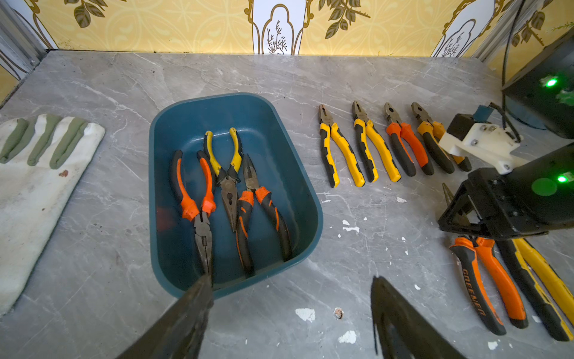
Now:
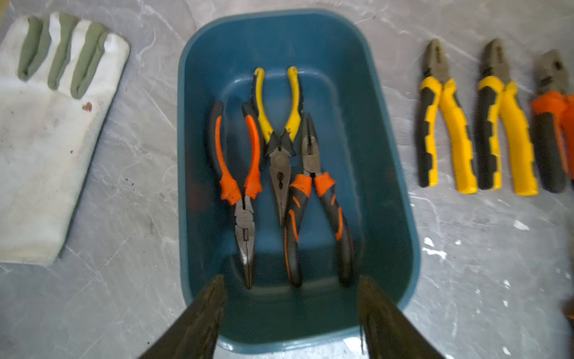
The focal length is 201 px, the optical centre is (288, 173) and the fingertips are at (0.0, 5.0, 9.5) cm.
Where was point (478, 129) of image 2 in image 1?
[359, 148]
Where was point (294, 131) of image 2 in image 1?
[237, 165]
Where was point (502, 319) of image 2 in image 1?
[408, 264]
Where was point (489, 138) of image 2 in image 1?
[365, 150]
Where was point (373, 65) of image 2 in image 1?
[280, 119]
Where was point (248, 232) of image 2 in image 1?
[207, 239]
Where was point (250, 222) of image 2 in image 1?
[207, 231]
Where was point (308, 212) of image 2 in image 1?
[253, 215]
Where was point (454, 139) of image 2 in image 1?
[345, 155]
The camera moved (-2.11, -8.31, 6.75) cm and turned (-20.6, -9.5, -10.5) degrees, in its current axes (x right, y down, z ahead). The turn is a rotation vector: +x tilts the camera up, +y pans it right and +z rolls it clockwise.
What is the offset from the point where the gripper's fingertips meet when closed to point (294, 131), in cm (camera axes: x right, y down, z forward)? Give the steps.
In image 1: (237, 165)
Lens distortion: small
Without the rotation = (237, 165) rotated by (20.6, 9.5, 10.5) degrees = (278, 83)
Disparity in y = 83 - 131 = -48 px
Pixels from centre = 83 - 173 = -90 px
Depth = (focal length * move down - pixels from centre * move ahead) / disparity = (201 * (-8.31) - (-90) * 6.75) / (-48) = (-1670.31 - (-607.5)) / (-48) = -1062.81 / (-48) = 22.1 cm
Right of the camera ≈ 0.6 cm
Down from the camera ≈ -4.3 cm
From the fingertips = (right, down, depth) - fingertips = (0.6, -4.3, 22.1) - (0.0, 5.0, 9.5) = (0.6, -9.3, 12.6) cm
If I closed now, would that point be between the fingertips? no
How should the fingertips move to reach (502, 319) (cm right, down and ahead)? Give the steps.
In image 1: (408, 264)
Lens distortion: small
Without the rotation = (408, 264) rotated by (20.6, 9.5, 10.5) degrees = (428, 214)
Disparity in y = 214 - 319 = -105 px
Pixels from centre = 214 - 173 = 41 px
Depth = (focal length * move down - pixels from centre * move ahead) / disparity = (201 * (-8.31) - 41 * 6.75) / (-105) = (-1670.31 - 276.75) / (-105) = -1947.06 / (-105) = 18.5 cm
Right of the camera ≈ 19.8 cm
Down from the camera ≈ 12.6 cm
From the fingertips = (right, down, depth) - fingertips = (19.8, 12.6, 18.5) - (0.0, 5.0, 9.5) = (19.8, 7.6, 9.0) cm
If I closed now, would that point be between the fingertips? no
